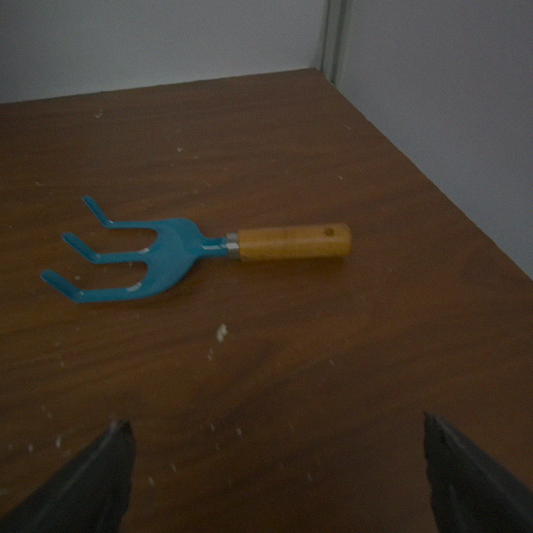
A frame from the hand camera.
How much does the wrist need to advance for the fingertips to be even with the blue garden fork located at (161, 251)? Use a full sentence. The remaining forward travel before the fingers are even with the blue garden fork located at (161, 251) is 13.5 cm.
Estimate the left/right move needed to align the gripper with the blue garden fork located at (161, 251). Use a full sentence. The TCP must translate sideways to align with the blue garden fork located at (161, 251), by 7.6 cm left.
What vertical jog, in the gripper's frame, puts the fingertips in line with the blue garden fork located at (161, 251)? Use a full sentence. Seen from the wrist camera, the blue garden fork located at (161, 251) sits off the gripper axis vertically, at 0.2 cm up.
